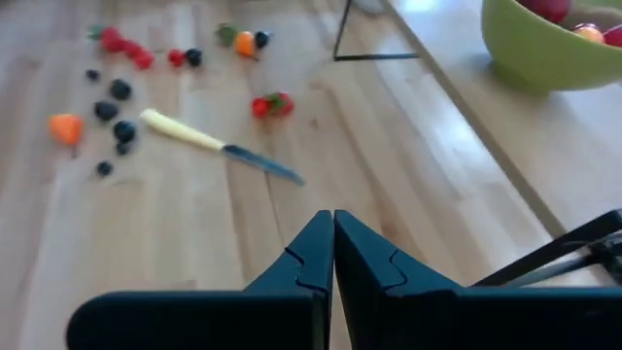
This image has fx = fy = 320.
**Question:** The green bowl at column 547, row 59: does the gripper go up or down in its camera picture to point straight at it?
**Answer:** up

**Question:** Is the green bowl at column 547, row 59 on the left or right of the gripper as seen in the photo?
**Answer:** right

**Question:** Teleop check — nudging the hand 40 cm forward, would it still be short of the red fruit at column 259, row 106?
**Answer:** No.

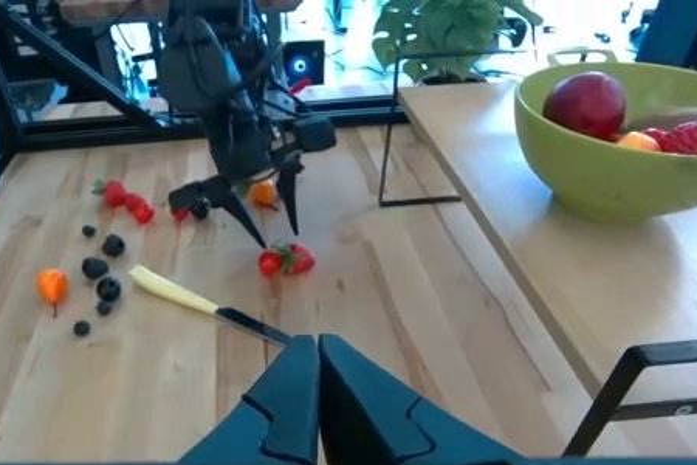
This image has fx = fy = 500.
**Question:** The red fruit at column 584, row 101: does the gripper go up or down in its camera picture to point straight at it?
**Answer:** up

**Question:** Is the red fruit at column 584, row 101 on the left or right of the gripper as seen in the photo?
**Answer:** right

**Question:** Teleop check — nudging the hand 10 cm forward, would it still be short of the red fruit at column 584, row 101?
**Answer:** Yes.

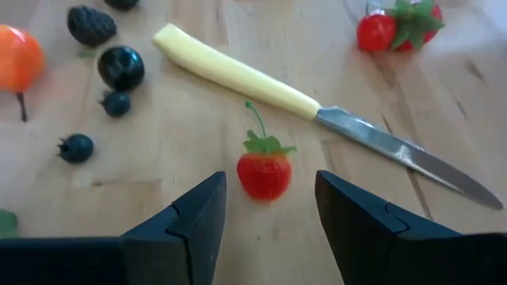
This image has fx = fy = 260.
**Question:** The red strawberry at column 417, row 16: does the gripper go up or down in its camera picture to point straight at it?
**Answer:** up

**Question:** Is the tiny dark berry at column 76, row 146 on the left or right of the gripper as seen in the photo?
**Answer:** left

**Question:** Teleop check — nudging the hand 19 cm forward, would it still be short of the red strawberry at column 417, row 16?
**Answer:** No.

